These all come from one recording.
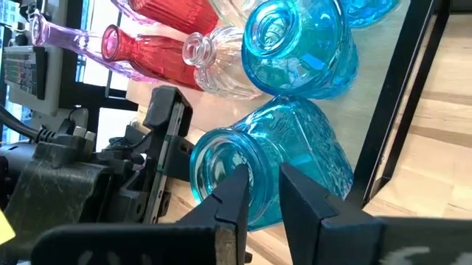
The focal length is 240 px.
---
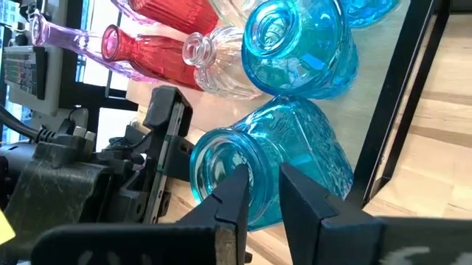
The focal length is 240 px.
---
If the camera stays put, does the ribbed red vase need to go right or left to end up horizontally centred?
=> right
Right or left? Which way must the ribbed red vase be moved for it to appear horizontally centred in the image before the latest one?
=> right
